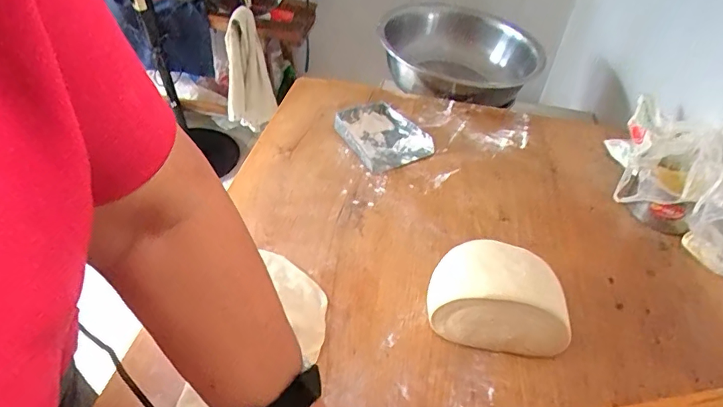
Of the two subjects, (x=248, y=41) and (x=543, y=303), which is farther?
(x=248, y=41)

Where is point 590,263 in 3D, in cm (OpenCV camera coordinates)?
(31.9, 8.3, 67.8)

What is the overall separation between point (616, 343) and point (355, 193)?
41.8 centimetres

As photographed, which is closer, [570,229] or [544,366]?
[544,366]

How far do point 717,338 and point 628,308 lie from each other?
0.345ft

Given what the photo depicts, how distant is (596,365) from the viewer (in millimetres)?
580

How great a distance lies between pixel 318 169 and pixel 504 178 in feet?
1.051

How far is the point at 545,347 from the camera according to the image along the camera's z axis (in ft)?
1.825

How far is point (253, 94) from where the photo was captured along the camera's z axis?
185.5cm

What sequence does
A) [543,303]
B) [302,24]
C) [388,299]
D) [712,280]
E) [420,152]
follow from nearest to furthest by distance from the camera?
[543,303] → [388,299] → [712,280] → [420,152] → [302,24]

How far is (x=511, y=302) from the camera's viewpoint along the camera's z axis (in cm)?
53.4

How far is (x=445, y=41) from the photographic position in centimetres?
134.0

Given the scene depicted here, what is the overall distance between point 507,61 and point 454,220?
0.774 metres

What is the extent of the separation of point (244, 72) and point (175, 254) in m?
1.614

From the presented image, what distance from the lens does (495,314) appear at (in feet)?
1.766

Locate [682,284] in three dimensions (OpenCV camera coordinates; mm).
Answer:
(451, 114, 683)

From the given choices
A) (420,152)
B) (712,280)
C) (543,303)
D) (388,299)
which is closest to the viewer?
(543,303)

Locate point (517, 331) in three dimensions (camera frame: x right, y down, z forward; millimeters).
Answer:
(176, 144, 549)

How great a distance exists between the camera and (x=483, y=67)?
1.381 meters

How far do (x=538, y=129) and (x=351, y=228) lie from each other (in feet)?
1.592

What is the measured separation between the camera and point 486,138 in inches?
37.95

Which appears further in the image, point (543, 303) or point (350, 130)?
point (350, 130)

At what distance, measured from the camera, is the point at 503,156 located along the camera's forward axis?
90.6 cm
